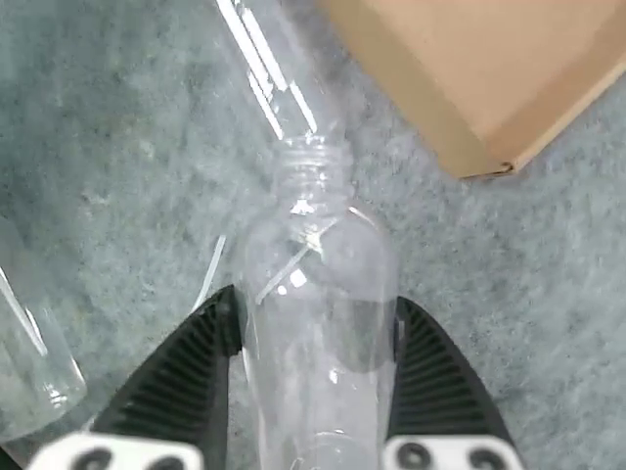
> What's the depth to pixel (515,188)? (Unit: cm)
It's 23.7cm away.
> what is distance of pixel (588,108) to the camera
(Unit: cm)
Close to 23.9cm.
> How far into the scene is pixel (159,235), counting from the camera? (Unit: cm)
21.4cm.
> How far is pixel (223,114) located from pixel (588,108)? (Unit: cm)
I get 19.4cm.
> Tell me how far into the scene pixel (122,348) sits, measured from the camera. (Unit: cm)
About 21.6cm.
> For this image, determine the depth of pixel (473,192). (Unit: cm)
Close to 23.4cm.
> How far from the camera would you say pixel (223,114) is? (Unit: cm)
It's roughly 21.4cm from the lens.
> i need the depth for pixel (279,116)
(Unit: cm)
21.7cm, roughly.
